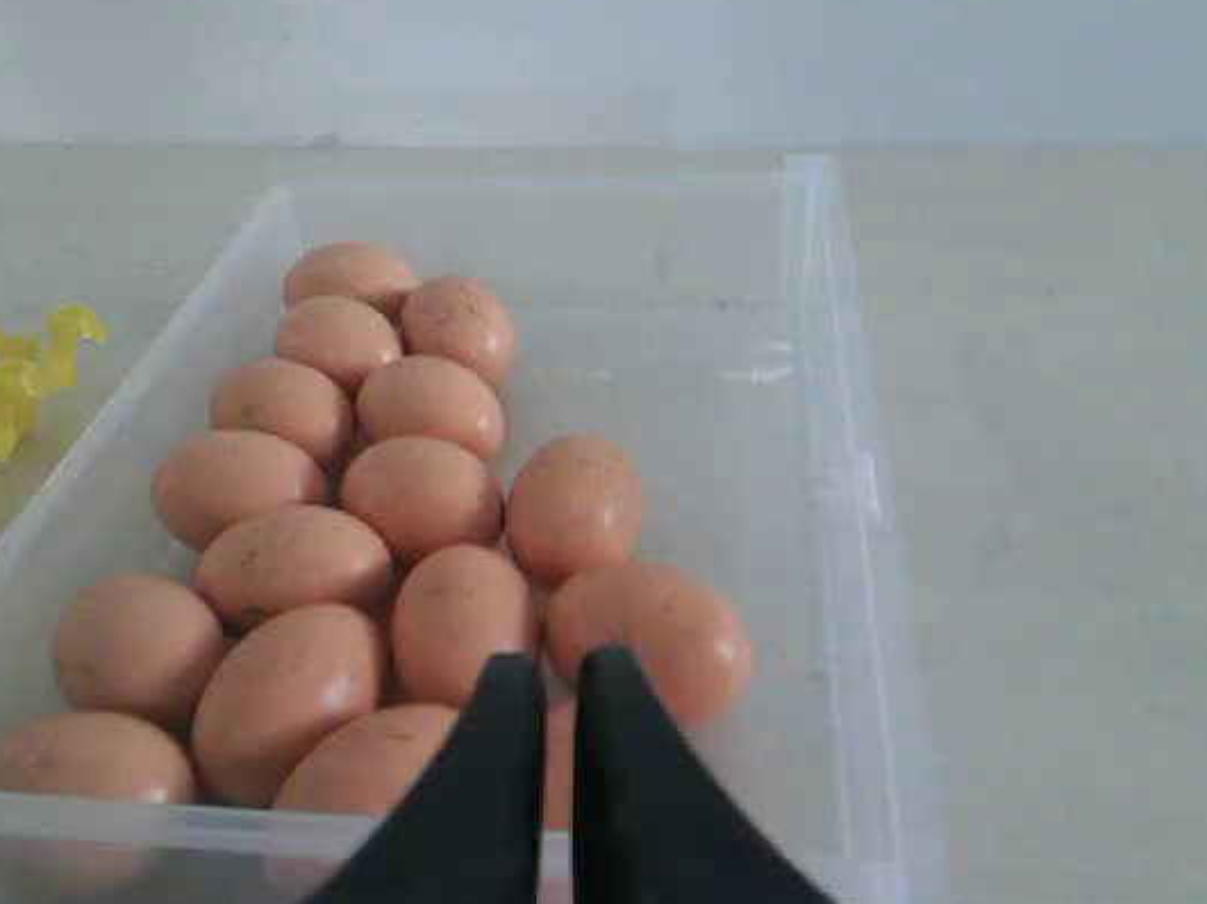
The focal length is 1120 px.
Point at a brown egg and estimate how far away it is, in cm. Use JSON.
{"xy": [576, 500], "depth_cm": 33.9}
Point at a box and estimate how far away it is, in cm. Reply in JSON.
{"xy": [683, 305], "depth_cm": 51.8}
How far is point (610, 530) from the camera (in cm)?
33.8
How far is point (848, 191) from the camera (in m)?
0.610
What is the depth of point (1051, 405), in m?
0.442
